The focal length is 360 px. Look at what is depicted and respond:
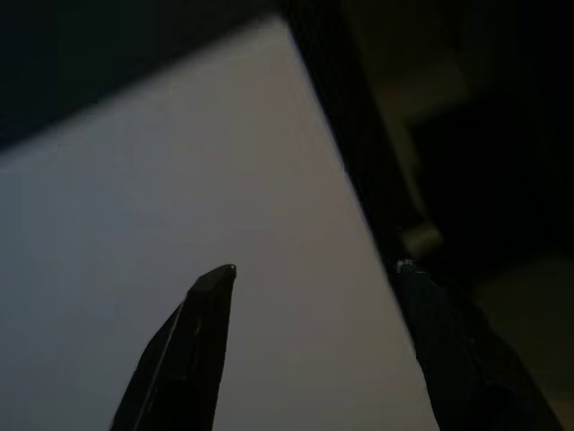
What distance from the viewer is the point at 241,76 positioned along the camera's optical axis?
0.391 meters

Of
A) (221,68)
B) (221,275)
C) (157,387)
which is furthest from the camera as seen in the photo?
(221,68)

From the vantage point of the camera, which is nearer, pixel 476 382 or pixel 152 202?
pixel 476 382

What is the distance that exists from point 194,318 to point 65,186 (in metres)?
0.408

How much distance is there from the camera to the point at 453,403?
0.076 metres

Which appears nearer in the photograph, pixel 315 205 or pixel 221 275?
pixel 221 275

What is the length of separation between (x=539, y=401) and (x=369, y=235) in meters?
0.355

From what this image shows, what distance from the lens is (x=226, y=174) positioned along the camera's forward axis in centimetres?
40.7

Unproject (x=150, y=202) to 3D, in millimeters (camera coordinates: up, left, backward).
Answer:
(11, 154, -414)

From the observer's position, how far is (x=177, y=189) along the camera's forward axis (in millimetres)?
411

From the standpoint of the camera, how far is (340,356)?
1.455 feet

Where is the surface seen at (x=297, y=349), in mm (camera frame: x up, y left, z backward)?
(-167, -14, -442)

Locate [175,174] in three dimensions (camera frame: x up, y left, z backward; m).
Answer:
(0.042, 0.124, -0.408)

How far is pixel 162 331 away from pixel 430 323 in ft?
0.211

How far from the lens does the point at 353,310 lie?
1.418ft

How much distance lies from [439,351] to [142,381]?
0.065 metres

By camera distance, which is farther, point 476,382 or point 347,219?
point 347,219

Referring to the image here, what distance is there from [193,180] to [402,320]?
0.293 m

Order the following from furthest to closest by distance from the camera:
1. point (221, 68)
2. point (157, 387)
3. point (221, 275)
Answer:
point (221, 68), point (221, 275), point (157, 387)

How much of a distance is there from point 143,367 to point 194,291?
2.2 centimetres

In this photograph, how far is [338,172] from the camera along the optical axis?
0.401 m

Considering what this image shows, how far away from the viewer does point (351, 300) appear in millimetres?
430

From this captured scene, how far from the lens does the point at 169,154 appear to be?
405 mm
